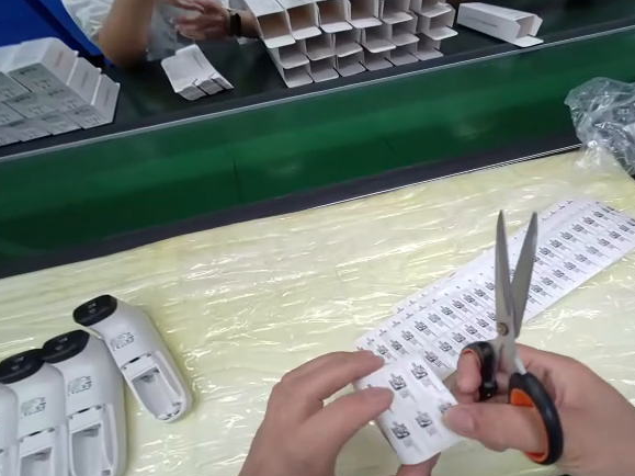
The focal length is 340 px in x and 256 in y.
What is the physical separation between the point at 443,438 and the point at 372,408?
2.53 inches

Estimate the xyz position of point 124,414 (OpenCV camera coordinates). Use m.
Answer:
(-0.149, 0.187, 0.292)

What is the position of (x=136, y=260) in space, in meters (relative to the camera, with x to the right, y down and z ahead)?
(-0.181, 0.033, 0.402)

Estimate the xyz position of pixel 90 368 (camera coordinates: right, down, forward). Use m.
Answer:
(-0.179, 0.142, 0.309)

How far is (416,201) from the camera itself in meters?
0.371

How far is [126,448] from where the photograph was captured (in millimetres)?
272

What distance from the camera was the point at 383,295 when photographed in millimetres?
306

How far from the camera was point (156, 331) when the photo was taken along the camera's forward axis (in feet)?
1.105

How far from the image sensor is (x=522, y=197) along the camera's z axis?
0.334m

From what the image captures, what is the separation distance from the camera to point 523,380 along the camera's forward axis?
0.134 m

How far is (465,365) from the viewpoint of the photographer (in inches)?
6.71

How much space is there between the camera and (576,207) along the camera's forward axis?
0.303 m

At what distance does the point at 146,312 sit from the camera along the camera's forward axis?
0.360m
